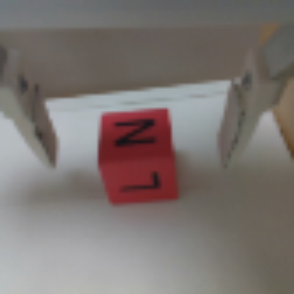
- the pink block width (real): 1.2 inches
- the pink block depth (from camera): 6.1 inches
